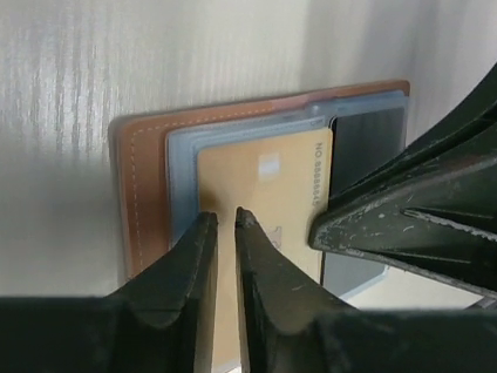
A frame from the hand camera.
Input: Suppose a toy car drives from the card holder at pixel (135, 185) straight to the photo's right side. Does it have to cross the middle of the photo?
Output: Yes.
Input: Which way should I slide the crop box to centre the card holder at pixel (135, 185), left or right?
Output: Left.
